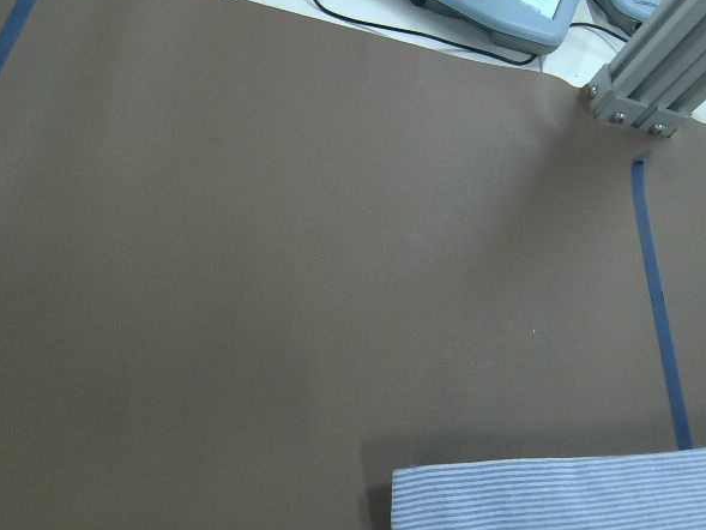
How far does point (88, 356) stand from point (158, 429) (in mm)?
45

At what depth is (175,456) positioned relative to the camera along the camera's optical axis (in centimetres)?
23.6

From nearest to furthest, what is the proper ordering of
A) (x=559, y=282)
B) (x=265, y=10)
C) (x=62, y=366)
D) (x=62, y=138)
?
(x=62, y=366) → (x=62, y=138) → (x=559, y=282) → (x=265, y=10)

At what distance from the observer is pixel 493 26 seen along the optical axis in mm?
552

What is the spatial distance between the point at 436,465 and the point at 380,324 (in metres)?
0.074

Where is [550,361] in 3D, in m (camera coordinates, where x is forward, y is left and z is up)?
(0.301, -0.108, -0.053)

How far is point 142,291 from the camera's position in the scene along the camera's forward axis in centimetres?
26.5

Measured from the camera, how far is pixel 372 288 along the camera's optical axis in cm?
29.6

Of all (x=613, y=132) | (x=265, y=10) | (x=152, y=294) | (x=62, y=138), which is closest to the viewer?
(x=152, y=294)

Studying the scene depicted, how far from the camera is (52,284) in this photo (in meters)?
0.256

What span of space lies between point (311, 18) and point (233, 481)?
0.293 metres

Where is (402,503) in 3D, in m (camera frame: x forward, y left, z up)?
(0.247, -0.022, -0.106)

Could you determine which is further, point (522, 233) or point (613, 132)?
point (613, 132)

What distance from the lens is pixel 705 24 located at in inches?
12.77

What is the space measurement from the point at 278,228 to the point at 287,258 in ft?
0.060

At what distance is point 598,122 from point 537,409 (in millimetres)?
223

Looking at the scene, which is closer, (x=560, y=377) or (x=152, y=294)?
(x=152, y=294)

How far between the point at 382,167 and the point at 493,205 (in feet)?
0.237

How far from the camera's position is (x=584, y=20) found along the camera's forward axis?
0.633 m

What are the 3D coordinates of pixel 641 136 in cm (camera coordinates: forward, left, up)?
(40.6, -21.1, 9.4)

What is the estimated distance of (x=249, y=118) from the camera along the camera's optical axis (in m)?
0.327

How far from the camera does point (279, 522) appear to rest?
234 mm

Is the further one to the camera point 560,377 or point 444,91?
point 444,91
